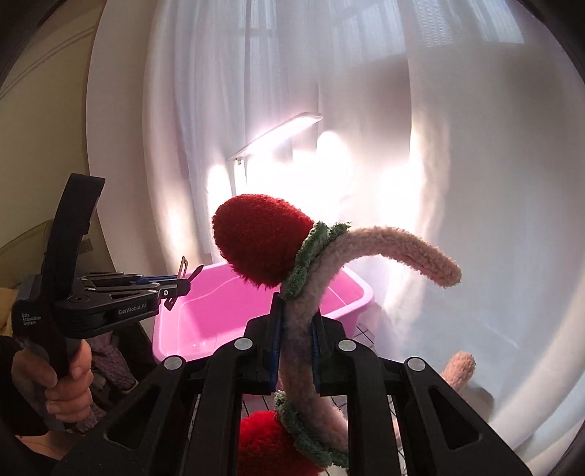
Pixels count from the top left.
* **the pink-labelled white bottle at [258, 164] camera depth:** can't see any pink-labelled white bottle
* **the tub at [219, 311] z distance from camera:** 20 inches
